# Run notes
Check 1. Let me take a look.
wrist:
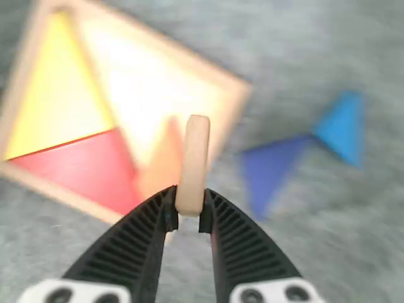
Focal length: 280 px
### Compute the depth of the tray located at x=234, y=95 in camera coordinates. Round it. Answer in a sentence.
The tray located at x=234, y=95 sits about 7 in away.

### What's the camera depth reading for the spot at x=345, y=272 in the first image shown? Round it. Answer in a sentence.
The spot at x=345, y=272 in the first image shown sits about 8 in away.

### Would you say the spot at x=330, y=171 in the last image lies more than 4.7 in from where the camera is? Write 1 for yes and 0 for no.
1

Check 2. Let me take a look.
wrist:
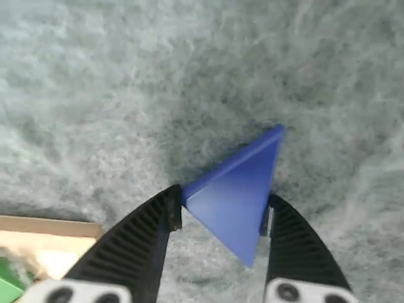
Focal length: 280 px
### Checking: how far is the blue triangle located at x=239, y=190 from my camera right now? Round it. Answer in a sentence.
It's roughly 4 in from the lens.

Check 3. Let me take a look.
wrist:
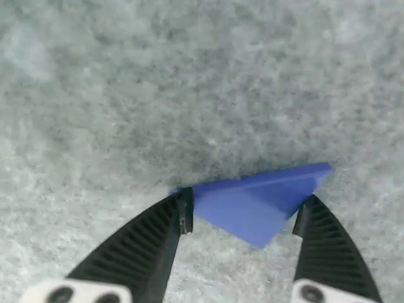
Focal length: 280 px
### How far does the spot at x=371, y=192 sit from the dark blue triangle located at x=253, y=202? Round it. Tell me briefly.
Roughly 2 in.

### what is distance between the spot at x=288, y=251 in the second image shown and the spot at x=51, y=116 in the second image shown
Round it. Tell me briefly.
roughly 4 in

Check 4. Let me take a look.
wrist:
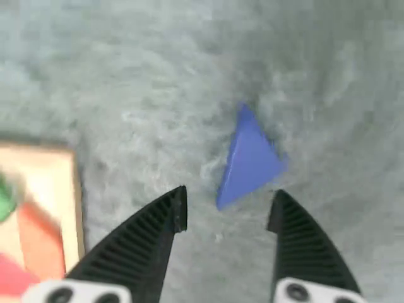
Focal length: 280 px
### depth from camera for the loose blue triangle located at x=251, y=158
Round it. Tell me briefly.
Looks like 6 in.

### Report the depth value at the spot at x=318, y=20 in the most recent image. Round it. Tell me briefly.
Somewhere near 6 in.

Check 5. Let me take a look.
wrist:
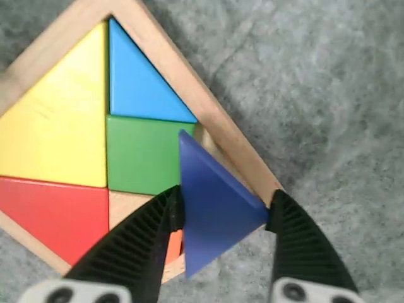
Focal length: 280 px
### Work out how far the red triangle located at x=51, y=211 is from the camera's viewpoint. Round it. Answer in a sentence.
The red triangle located at x=51, y=211 sits about 5 in away.

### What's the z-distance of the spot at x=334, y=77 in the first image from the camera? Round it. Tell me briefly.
About 7 in from the camera.

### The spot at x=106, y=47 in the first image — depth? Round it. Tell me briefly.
Somewhere near 7 in.

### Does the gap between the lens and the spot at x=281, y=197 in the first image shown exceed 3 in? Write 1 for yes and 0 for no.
1

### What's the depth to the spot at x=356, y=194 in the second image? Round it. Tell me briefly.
4 in from the camera.

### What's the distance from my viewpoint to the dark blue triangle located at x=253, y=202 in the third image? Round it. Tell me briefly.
4 in, roughly.

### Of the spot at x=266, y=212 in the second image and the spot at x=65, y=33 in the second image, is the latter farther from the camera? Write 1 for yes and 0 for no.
0

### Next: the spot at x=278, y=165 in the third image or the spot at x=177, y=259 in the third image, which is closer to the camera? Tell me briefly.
the spot at x=278, y=165 in the third image

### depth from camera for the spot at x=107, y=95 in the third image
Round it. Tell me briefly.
Looks like 4 in.

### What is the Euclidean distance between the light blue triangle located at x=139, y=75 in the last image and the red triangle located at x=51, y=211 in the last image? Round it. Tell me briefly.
Around 3 in.

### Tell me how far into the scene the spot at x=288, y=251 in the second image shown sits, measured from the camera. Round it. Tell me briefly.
About 4 in.

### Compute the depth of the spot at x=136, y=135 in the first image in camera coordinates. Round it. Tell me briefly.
7 in.

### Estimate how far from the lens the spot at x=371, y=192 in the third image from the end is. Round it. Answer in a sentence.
Its depth is about 5 in.

